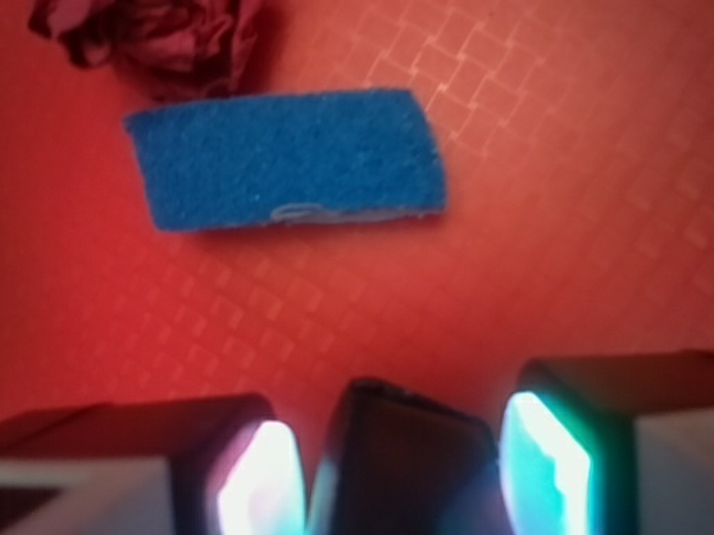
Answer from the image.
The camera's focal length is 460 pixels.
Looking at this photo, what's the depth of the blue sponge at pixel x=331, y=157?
9.0 centimetres

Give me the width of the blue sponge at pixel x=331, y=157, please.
2.5 centimetres

